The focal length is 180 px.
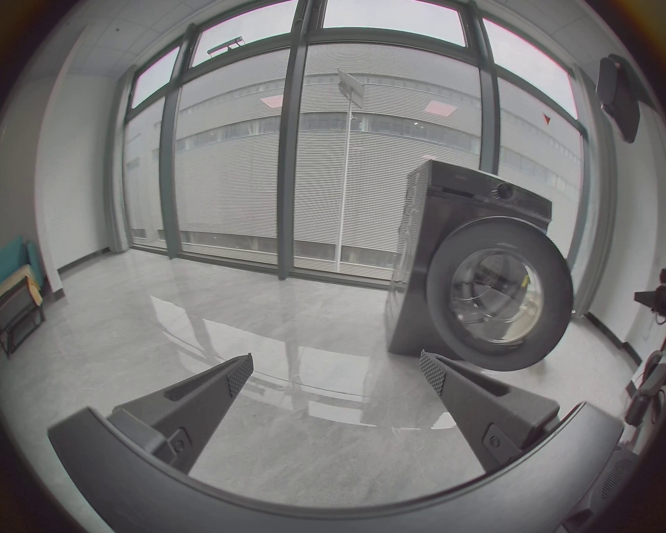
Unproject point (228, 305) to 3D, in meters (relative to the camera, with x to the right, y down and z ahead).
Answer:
(-0.667, 0.257, 1.050)

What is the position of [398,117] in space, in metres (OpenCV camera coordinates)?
(0.470, -1.050, 1.003)

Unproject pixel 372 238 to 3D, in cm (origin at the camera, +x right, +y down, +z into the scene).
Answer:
(31.4, -21.5, 137.0)

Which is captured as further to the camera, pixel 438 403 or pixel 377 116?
pixel 377 116

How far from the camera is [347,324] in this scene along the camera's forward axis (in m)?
0.994

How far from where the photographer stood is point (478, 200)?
0.481 metres

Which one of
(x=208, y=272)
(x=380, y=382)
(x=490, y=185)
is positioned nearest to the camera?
(x=490, y=185)

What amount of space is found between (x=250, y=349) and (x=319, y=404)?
0.409 metres

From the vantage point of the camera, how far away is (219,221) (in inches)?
60.53

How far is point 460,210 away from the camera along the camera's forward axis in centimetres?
51.4

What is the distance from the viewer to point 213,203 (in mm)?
1476

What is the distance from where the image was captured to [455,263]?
523 mm

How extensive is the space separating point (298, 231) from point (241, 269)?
67.4cm

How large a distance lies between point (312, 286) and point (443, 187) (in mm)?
1120

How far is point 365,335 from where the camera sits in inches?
36.35

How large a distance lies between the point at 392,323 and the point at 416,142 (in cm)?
121.4

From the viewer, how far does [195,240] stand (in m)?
1.673

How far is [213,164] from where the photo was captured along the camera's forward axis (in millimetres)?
1329

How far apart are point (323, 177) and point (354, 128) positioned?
0.430 metres

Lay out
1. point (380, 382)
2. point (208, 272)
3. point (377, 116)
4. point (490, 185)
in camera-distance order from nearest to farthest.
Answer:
point (490, 185) < point (380, 382) < point (377, 116) < point (208, 272)

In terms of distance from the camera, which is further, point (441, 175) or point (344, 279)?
point (344, 279)

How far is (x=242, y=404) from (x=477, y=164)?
77.02 inches
